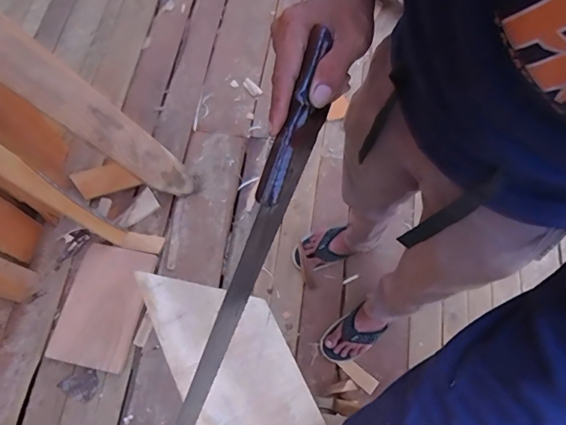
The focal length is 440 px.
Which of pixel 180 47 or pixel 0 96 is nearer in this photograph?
pixel 0 96

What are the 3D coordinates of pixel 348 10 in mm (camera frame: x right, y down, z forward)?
(50, -155, 340)

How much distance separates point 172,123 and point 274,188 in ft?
3.881

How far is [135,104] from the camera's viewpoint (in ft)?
4.753

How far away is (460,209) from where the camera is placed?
1.651ft

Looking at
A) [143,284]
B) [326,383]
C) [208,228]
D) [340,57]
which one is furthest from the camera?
[208,228]

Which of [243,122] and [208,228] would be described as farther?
[243,122]

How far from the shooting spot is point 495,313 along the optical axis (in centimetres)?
35.1

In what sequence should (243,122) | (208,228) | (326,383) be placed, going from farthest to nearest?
(243,122) > (208,228) > (326,383)

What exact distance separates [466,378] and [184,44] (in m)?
1.500

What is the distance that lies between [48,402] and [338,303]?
2.677ft

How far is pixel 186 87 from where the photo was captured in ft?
4.900

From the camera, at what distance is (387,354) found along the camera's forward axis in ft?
3.891

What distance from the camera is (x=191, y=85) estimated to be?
149.7 centimetres

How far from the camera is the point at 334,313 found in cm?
124.5

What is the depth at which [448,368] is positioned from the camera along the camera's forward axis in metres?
0.341

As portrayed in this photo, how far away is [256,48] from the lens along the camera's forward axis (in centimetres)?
154.2

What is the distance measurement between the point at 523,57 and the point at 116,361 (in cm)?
117.0

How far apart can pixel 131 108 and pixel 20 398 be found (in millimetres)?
898

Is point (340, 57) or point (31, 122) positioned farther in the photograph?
point (31, 122)

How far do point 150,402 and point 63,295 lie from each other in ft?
1.264

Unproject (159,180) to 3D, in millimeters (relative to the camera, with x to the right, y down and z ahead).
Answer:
(-349, -90, 1253)

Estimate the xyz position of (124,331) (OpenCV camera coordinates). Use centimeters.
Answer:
(-41.9, 31.6, 116.9)
